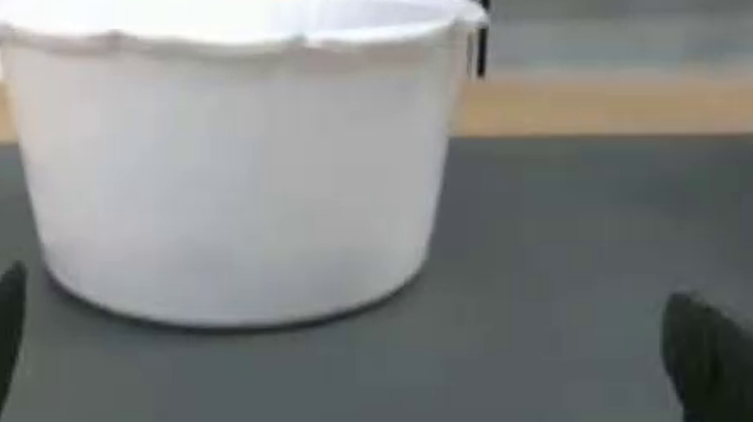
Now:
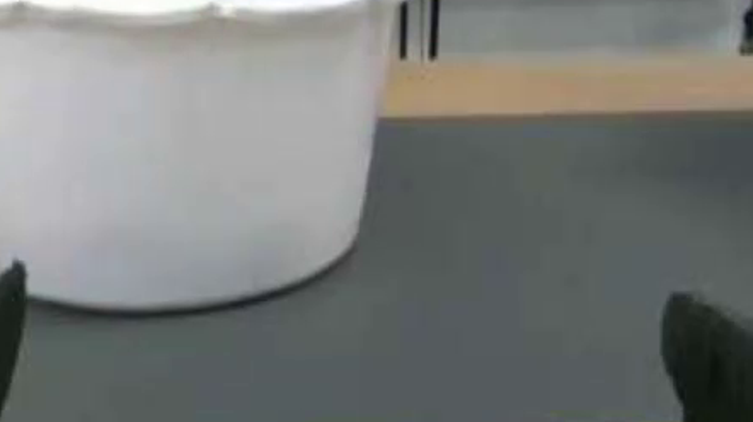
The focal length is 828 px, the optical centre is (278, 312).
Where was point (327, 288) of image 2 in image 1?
[397, 309]
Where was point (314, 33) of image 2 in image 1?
[392, 61]
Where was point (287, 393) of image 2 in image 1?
[363, 413]
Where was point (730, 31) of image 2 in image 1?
out of view
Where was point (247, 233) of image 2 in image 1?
[322, 255]
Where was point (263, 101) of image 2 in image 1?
[341, 127]
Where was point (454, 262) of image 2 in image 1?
[521, 286]
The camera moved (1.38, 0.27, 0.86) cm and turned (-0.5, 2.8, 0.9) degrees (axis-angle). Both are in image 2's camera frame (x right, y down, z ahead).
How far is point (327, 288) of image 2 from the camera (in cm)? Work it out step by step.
Match in image 1: (397, 309)
Lens distortion: small
Corrected for the turn = (397, 309) rotated by (0.5, -2.8, -0.9) degrees = (356, 300)
Parallax in x = 356 - 327 = 29 px
Pixels from centre = 356 - 278 = 78 px
Depth = (focal length * move right - pixels from centre * move ahead) / parallax = (828 * 1.38 - 78 * 0.86) / 29 = (1142.64 - 67.08) / 29 = 1075.56 / 29 = 37.1 cm
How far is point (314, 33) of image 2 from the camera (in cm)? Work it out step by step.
Match in image 1: (392, 61)
Lens distortion: small, but non-square pixels can throw off triangulation
Depth ~ 31.3 cm
